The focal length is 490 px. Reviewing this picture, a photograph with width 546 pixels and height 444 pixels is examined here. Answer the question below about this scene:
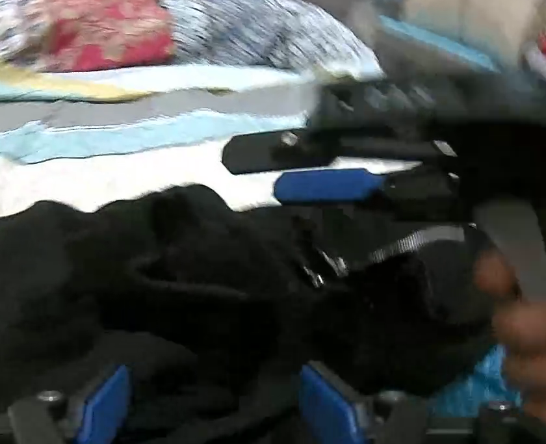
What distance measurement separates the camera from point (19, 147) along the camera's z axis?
45.2 cm

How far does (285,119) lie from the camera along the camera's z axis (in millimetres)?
677

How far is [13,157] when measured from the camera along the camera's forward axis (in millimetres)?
426

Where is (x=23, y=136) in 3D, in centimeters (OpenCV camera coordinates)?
(-27.0, -9.8, 47.4)

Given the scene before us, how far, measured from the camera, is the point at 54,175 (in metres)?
0.41

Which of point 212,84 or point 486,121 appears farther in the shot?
point 212,84

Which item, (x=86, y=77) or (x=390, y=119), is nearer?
(x=390, y=119)

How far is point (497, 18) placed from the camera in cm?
88.1

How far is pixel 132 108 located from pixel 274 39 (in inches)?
17.57

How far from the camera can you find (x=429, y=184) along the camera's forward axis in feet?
0.59

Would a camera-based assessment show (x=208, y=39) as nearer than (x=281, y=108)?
No

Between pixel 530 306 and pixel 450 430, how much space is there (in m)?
0.08

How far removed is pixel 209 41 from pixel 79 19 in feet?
0.85

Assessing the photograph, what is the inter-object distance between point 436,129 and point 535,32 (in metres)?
0.92

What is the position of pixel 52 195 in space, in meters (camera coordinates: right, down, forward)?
(-0.184, -0.024, 0.378)

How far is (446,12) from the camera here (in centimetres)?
97.4

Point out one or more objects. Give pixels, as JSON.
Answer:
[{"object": "black pants", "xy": [182, 282]}]

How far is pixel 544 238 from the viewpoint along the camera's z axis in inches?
5.80
